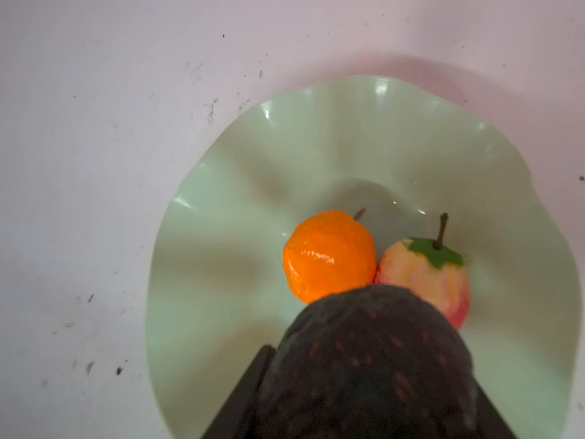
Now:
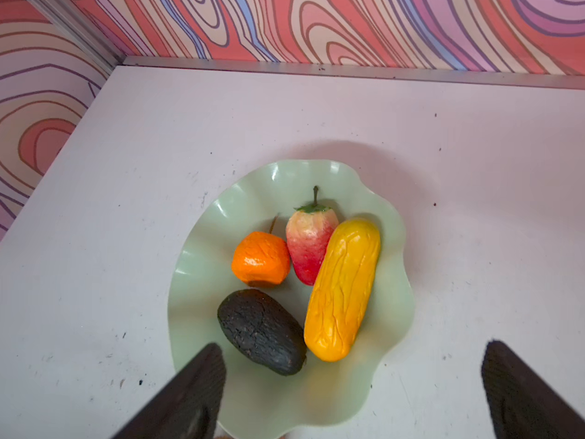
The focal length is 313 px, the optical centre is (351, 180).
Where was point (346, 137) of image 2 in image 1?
[444, 48]
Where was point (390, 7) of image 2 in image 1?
out of view
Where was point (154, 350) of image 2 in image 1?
[136, 327]
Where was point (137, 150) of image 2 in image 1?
[100, 12]
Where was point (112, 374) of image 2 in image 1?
[75, 353]
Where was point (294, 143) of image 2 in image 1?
[359, 44]
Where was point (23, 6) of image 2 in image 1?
out of view
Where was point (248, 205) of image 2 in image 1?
[297, 136]
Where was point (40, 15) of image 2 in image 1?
out of view
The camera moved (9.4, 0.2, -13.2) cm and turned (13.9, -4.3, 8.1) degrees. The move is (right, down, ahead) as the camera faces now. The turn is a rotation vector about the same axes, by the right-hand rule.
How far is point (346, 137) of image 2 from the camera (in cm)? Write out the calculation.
Match in image 1: (444, 48)
Lens distortion: small, but non-square pixels can throw off triangulation
Estimated depth: about 40.7 cm
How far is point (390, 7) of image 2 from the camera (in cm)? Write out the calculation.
Match in image 1: out of view, so can't triangulate
Estimated depth: about 39.4 cm
